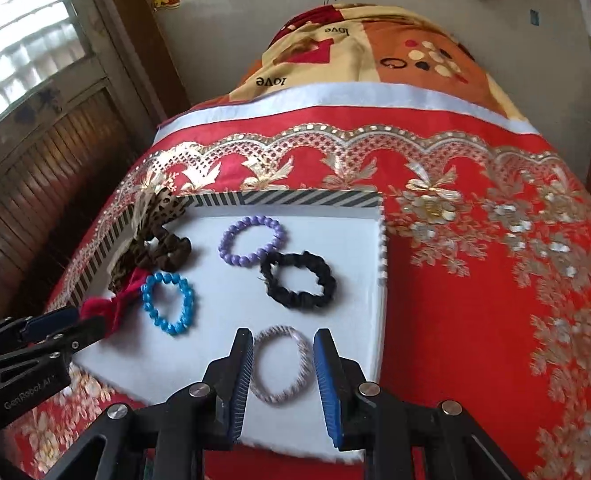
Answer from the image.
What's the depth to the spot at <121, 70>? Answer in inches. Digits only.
20
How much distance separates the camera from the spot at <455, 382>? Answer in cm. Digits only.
16
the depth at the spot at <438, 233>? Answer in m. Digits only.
0.25
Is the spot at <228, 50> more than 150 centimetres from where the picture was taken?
Nope.
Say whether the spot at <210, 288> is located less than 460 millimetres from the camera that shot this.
Yep.
